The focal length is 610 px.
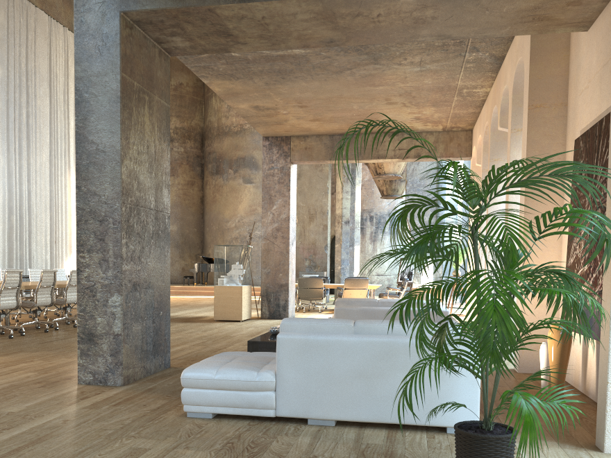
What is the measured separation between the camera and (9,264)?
16.8 m

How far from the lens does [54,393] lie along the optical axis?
193 inches

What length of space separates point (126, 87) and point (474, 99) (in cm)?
649

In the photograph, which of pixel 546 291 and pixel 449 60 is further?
pixel 449 60

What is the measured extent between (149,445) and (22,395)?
6.37ft

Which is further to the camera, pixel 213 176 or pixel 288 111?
pixel 213 176

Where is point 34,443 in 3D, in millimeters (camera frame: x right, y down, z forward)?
(-1625, 1278, 3475)

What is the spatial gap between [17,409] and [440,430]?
10.1ft

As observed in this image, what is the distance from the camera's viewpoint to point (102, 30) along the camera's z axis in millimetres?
5521

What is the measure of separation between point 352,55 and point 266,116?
346 cm

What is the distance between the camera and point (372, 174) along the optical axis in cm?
2209

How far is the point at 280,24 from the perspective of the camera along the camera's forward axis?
5.77m

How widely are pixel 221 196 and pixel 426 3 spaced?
22.7 meters

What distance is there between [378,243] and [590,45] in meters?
20.3

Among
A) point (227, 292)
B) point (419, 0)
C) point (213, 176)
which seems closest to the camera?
point (419, 0)

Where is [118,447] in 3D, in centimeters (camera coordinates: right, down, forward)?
(-110, 128, 343)

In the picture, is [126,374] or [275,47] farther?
[275,47]

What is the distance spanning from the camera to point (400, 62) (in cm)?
859

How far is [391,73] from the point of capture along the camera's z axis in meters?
9.02

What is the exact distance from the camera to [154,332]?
5996mm

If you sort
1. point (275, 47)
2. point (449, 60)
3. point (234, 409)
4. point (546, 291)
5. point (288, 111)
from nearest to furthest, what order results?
point (546, 291) < point (234, 409) < point (275, 47) < point (449, 60) < point (288, 111)

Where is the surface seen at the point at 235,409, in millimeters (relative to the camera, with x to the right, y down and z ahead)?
(-487, 1255, 4134)

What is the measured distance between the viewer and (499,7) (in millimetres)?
5422
